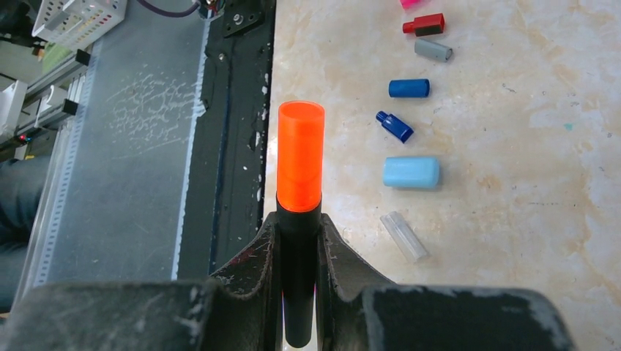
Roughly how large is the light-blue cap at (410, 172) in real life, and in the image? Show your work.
Actual span ≈ 4.0 cm
Edges: (384, 172), (439, 172)
Span in pixels = 439 - 384 = 55 px
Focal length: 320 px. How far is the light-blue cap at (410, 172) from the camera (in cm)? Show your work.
Depth = focal length · actual span / span in pixels = 320 · 4.0 / 55 = 23.3 cm
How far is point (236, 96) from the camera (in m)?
0.395
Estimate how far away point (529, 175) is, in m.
0.212
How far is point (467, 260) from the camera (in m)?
0.220
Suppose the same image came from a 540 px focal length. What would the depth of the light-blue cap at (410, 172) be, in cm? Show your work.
Depth = focal length · actual span / span in pixels = 540 · 4.0 / 55 = 39.3 cm
